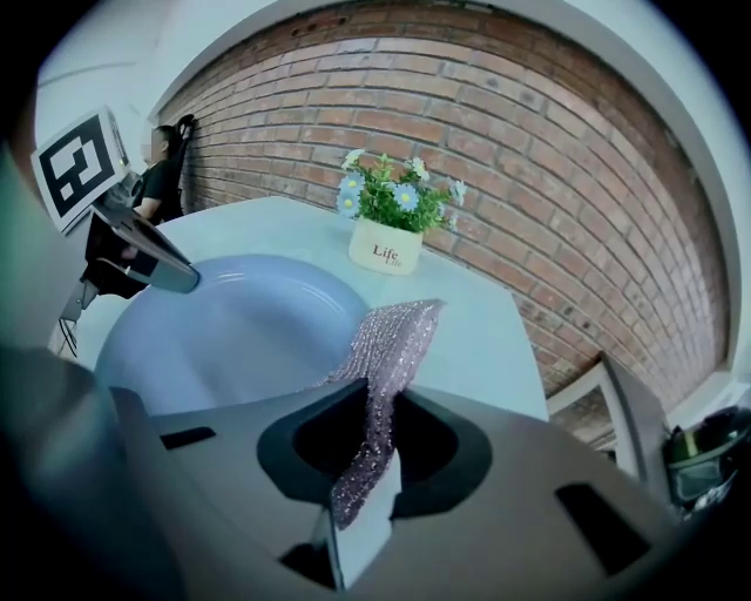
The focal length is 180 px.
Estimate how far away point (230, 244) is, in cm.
24.4
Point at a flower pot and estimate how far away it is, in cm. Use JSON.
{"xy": [384, 249], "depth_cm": 26.3}
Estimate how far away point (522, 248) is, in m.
0.358
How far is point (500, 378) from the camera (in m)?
0.177
